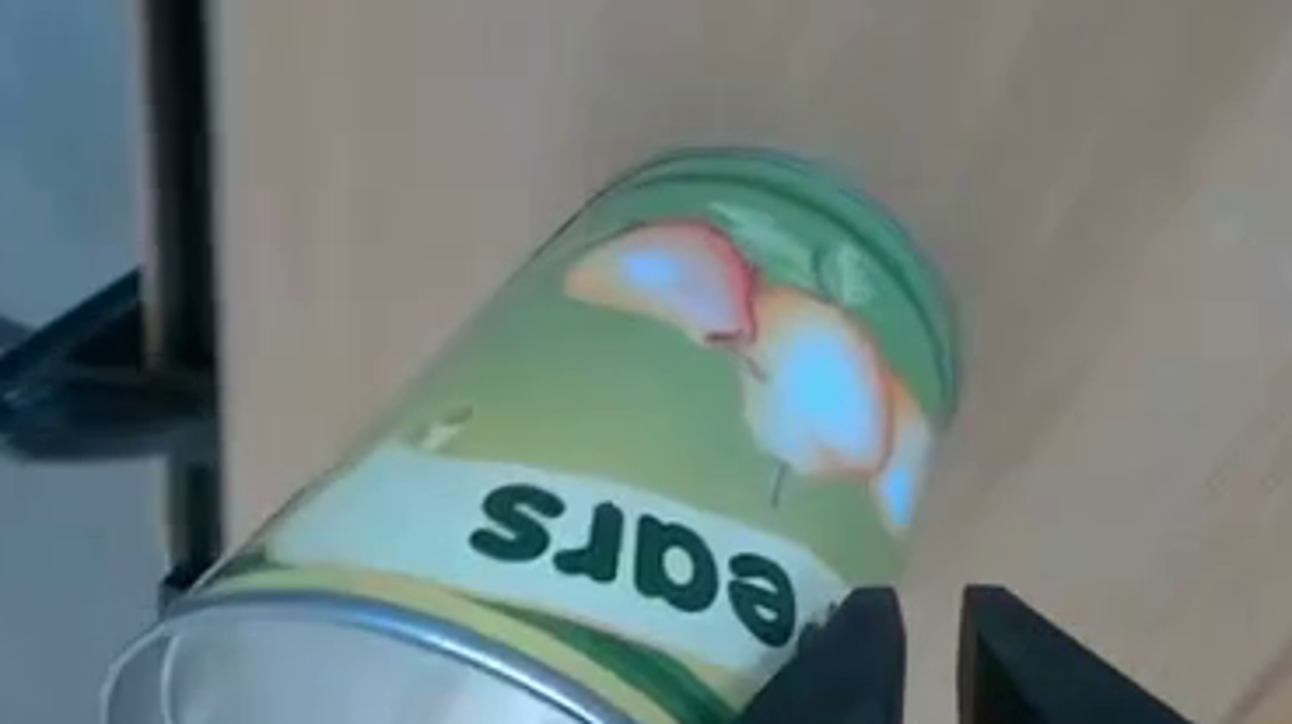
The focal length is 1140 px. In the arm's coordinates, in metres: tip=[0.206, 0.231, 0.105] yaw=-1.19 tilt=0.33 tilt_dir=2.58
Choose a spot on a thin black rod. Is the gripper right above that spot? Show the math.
Thin black rod: pixel (173, 148)
Going straight down, the gripper lands at: (1019, 321)
Error right in the picture ≈ -0.159 m
Error up in the picture ≈ 0.012 m
Picture right, in the arm's axes = (cos(yaw), sin(yaw)) = (cos(-1.19), sin(-1.19)) = (0.372, -0.928)
Picture up, in the arm's axes = (-sin(yaw), cos(yaw)) = (0.928, 0.372)
Move = error right × picture right + error up × picture up = -0.159 × (0.372, -0.928) + 0.012 × (0.928, 0.372) = (-0.048, 0.152) m
New position = tip + move = (0.206, 0.231) + (-0.048, 0.152) = (0.158, 0.383) m
Distance to move = √((-0.048)² + 0.152²) = 0.159 m
Lined up (within 0.02 m)? 0.159 ≥ 0.02, so no
